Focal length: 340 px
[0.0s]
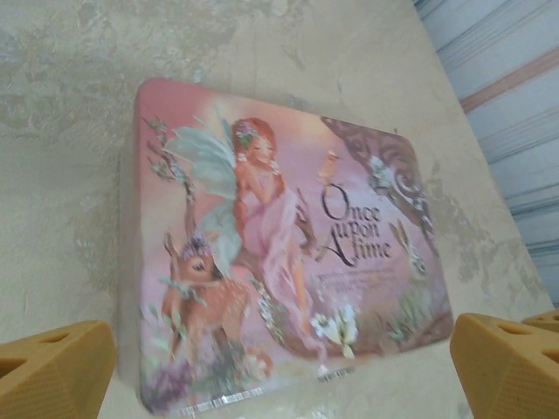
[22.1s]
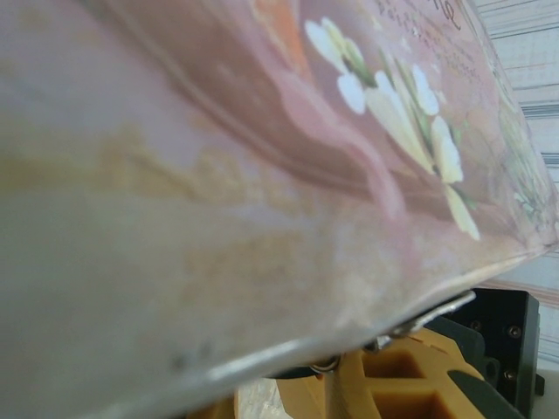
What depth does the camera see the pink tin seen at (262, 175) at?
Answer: ~5.4 cm
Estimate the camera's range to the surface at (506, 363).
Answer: ~18.5 cm
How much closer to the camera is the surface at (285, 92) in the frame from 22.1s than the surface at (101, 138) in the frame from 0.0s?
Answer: 19.4 cm
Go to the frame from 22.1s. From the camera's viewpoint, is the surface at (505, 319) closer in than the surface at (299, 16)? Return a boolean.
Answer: false
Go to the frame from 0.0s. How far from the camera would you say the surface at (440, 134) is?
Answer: ~51.8 cm
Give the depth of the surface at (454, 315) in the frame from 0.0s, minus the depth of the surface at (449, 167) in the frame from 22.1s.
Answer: 31.5 cm
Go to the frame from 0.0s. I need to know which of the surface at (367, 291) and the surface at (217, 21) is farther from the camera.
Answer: the surface at (217, 21)
